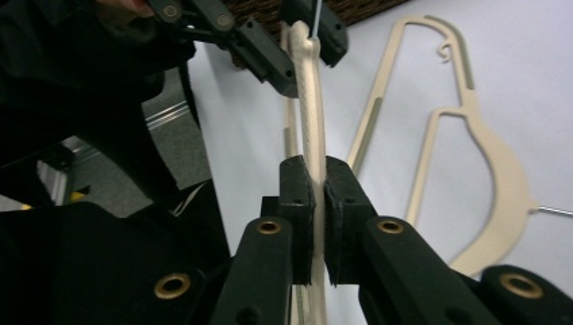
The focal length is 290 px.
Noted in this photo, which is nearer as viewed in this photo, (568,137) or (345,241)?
(345,241)

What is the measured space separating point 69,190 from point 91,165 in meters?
0.13

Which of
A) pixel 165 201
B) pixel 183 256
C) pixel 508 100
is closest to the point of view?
pixel 508 100

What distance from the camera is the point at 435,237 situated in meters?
0.20

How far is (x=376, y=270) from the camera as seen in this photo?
0.209 ft

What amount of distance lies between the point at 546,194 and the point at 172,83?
58.18 inches

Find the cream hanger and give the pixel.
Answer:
[312,122]

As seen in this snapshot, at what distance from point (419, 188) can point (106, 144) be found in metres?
0.42

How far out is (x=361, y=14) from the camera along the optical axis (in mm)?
335

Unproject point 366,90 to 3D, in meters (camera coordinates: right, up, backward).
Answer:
(0.079, 0.071, -0.287)

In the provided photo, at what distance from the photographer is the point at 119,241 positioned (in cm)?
29.7

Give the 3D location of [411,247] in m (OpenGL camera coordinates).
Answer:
(0.028, -0.019, -0.066)

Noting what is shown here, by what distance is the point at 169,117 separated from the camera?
1.29 metres

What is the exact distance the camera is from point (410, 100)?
10.49 inches

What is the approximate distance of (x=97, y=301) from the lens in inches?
9.83

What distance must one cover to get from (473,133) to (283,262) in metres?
0.23

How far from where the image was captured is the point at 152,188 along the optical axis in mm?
508

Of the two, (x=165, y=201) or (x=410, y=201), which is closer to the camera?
(x=410, y=201)
